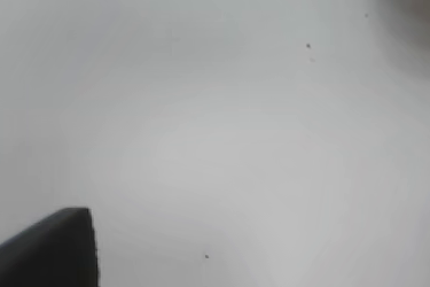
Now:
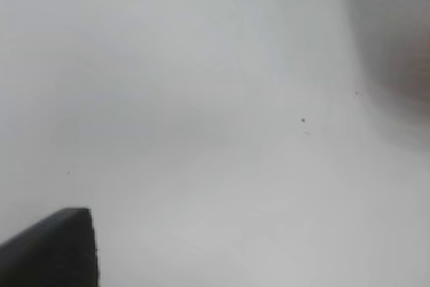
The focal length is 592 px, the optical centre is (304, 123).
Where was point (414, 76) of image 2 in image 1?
out of view
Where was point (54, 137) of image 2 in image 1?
[42, 61]
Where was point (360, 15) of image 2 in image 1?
out of view
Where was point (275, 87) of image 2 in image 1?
[279, 7]
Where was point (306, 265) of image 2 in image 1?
[310, 201]
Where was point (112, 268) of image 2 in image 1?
[109, 202]
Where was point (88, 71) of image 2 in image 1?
out of view
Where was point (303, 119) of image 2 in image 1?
[308, 44]
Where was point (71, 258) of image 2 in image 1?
on the gripper
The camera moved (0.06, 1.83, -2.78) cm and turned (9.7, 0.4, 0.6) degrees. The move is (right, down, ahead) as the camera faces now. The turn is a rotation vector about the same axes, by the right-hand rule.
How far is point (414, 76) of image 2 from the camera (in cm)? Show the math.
Match in image 1: out of view, so can't triangulate
Estimated depth ≈ 49.4 cm
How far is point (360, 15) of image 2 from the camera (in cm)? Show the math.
Match in image 1: out of view, so can't triangulate
Estimated depth ≈ 53.6 cm
